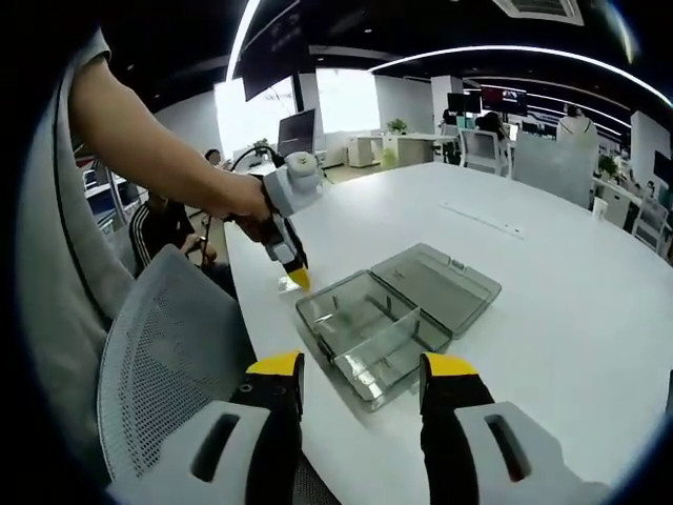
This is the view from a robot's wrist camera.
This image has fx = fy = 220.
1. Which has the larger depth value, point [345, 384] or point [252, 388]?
point [345, 384]
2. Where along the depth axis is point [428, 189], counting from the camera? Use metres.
0.752
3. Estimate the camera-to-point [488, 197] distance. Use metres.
0.656
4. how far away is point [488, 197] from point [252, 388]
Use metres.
0.819
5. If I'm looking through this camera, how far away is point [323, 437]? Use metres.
0.167
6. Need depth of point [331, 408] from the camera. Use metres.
0.196
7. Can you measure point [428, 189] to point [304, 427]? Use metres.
0.782
